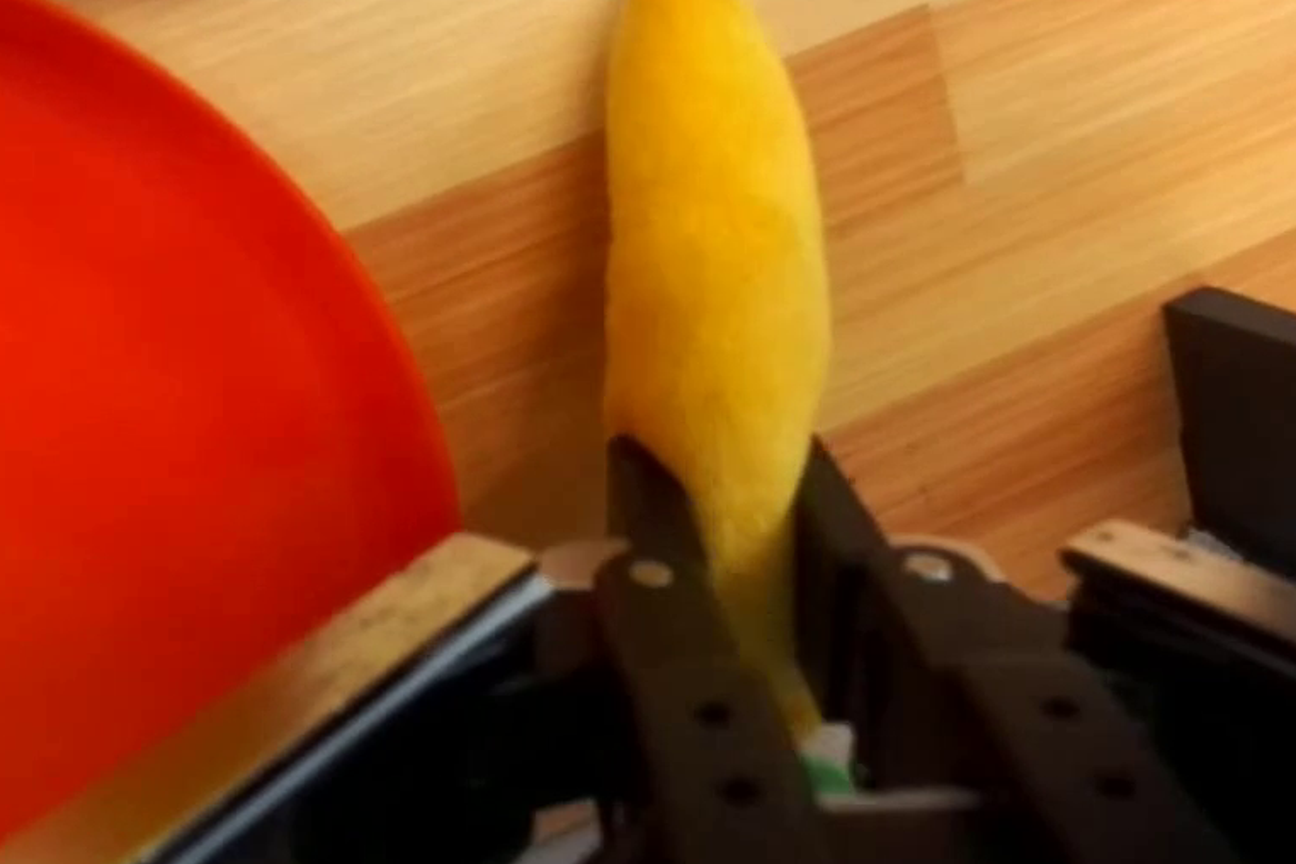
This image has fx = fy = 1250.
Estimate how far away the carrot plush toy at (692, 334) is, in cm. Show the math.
Actual size: about 2.8 cm
Edge pixels: (606, 334), (832, 335)
Apparent size = sqrt((832 - 606)^2 + (335 - 334)^2) = 226 px
Distance = focal length * actual size / apparent size = 1250 * 2.8 / 226 = 15.5 cm
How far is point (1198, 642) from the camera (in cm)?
11.5
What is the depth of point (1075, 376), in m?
0.212
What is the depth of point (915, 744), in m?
0.111
